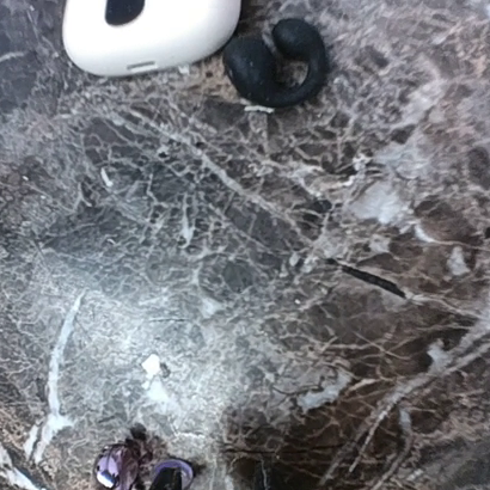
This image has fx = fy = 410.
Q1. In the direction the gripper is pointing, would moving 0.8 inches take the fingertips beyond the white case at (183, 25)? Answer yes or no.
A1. No

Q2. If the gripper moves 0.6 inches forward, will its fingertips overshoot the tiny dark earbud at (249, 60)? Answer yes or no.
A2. No

